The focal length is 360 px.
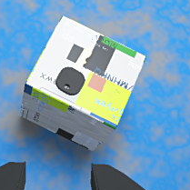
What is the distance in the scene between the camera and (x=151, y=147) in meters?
0.336

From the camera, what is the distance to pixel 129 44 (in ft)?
1.225

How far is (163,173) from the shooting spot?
1.080ft

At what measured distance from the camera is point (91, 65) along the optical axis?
271 mm

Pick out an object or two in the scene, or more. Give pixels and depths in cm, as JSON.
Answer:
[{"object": "key", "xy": [73, 75], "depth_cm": 26.1}, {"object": "box", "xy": [98, 89], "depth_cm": 26.5}]

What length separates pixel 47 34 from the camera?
355mm

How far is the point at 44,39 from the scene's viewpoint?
352mm
